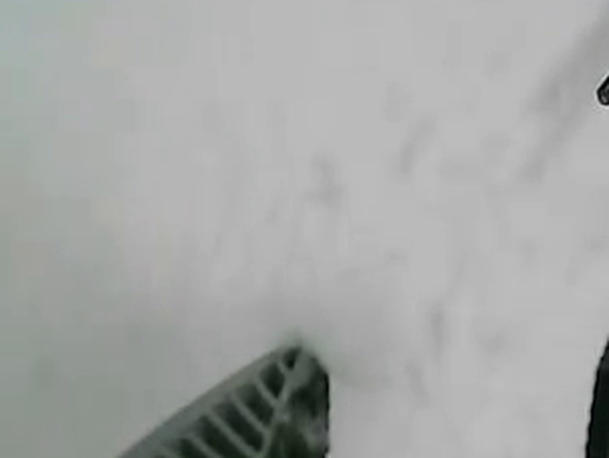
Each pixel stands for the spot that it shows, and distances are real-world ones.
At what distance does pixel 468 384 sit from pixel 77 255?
0.306 ft

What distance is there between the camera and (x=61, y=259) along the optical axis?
21.5cm

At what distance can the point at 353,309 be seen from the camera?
19.9 centimetres

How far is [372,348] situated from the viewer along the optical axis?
0.20 metres

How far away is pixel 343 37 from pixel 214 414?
0.13 m

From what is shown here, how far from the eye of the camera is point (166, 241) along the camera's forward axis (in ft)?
0.69

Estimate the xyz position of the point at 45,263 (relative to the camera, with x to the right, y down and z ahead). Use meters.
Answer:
(-0.059, 0.008, 0.215)

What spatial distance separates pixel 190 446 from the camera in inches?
4.14

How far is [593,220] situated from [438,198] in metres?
0.03

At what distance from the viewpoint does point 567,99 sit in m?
0.21

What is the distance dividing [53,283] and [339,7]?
0.10 m

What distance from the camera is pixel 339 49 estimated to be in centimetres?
22.3

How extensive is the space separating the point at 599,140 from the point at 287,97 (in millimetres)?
74

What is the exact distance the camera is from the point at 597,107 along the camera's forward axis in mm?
206

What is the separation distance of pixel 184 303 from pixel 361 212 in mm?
44

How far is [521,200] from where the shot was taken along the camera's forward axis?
0.660 ft

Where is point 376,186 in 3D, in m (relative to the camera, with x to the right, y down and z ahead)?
(0.016, -0.010, 0.208)

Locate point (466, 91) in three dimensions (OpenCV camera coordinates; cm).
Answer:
(3.8, -3.2, 21.3)
